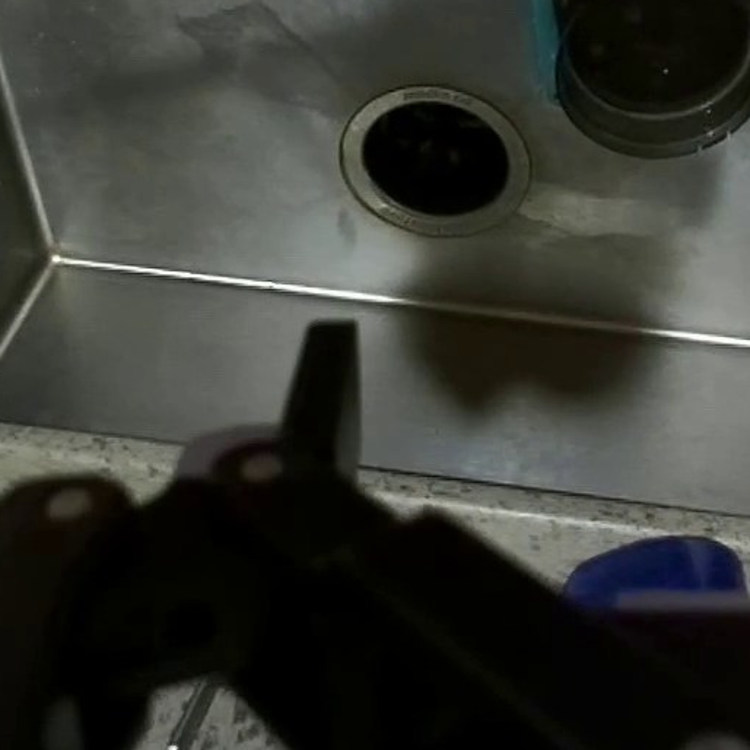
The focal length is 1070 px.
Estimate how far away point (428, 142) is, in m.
0.64
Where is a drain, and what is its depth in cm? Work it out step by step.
Position in the image: (431, 149)
Edges: (342, 161), (528, 161)
Size in pixels = 528 - 342 = 186 px
Real size: about 11.3 cm
Depth = focal length * real size / size in pixels = 1070 * 11.3 / 186 = 65.0 cm
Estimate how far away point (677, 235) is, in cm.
65.7
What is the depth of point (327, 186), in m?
0.67
